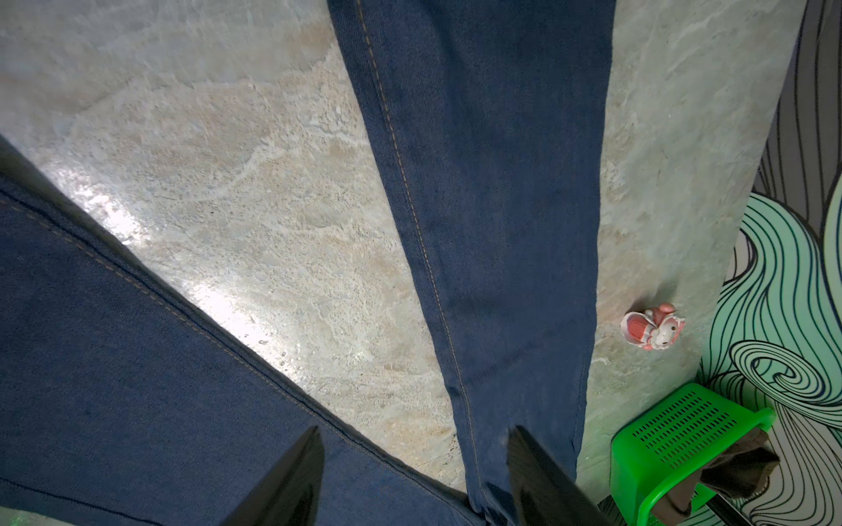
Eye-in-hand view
Towing the small pink toy located at (651,328) and the denim located at (491,181) away from the lens together, is the small pink toy located at (651,328) the trailing one? Answer: no
Between the small pink toy located at (651,328) and the denim located at (491,181), which has the smaller pixel column number, counting from the image's left edge: the denim located at (491,181) or the small pink toy located at (651,328)? Answer: the denim
Suppose the image is rotated 180 degrees. Which of the small pink toy located at (651,328) or the denim located at (491,181) would end up nearer the top edge? Answer: the small pink toy
Counting pixel columns from the left edge, does the small pink toy located at (651,328) sit in a higher-numbered column than the denim located at (491,181)? Answer: yes
In a top-to-bottom list of what's in the photo, would the denim located at (491,181) be placed after the small pink toy located at (651,328)? Answer: no
